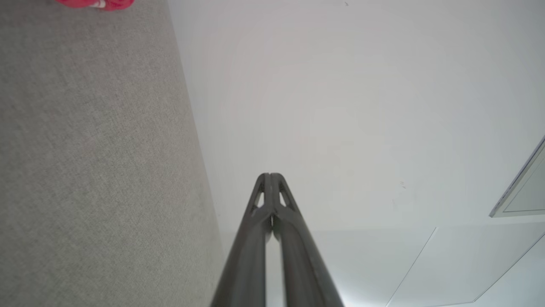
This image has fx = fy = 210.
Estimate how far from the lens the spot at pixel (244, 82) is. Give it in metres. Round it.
Roughly 0.53 metres from the viewpoint.
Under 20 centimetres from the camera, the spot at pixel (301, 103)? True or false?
False
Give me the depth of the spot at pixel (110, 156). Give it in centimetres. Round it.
The depth is 18 centimetres.
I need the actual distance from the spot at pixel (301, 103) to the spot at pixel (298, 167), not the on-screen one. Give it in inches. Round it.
Approximately 8 inches.
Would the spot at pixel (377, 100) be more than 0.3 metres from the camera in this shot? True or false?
True
